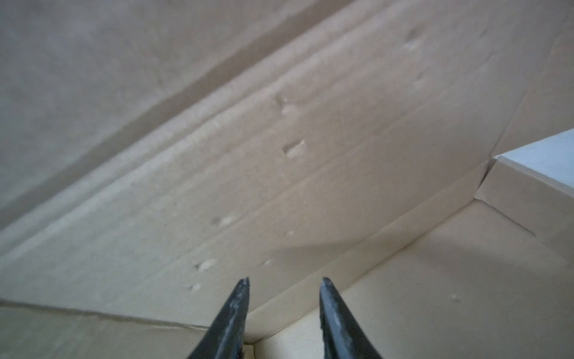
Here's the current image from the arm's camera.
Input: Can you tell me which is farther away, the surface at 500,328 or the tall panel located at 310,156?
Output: The surface at 500,328 lies farther out.
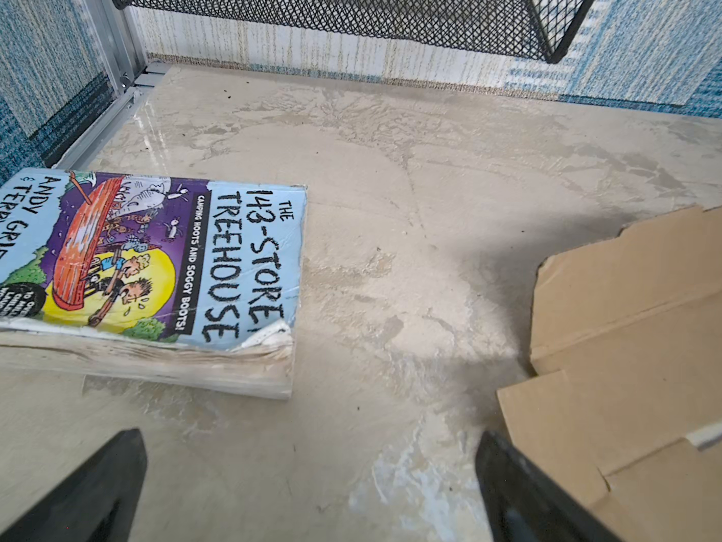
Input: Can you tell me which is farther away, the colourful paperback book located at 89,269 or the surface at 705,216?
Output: The surface at 705,216 lies farther out.
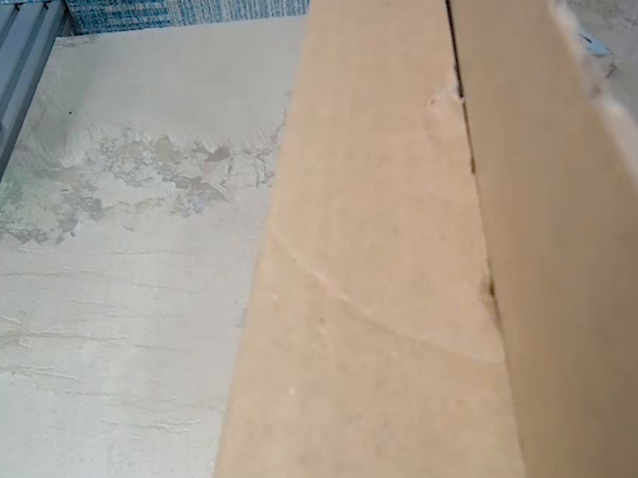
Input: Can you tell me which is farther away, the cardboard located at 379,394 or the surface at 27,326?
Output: The surface at 27,326 lies farther out.
